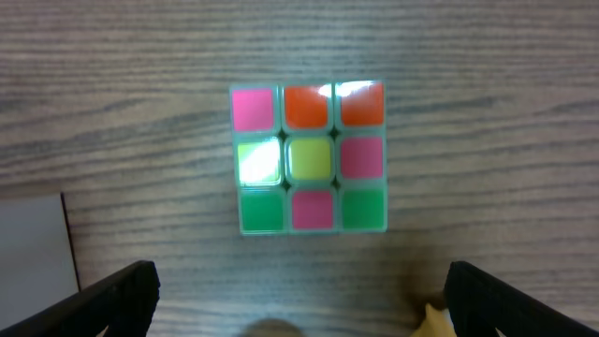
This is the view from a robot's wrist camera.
The colour cube lies roughly 5 cm from the fingertips.
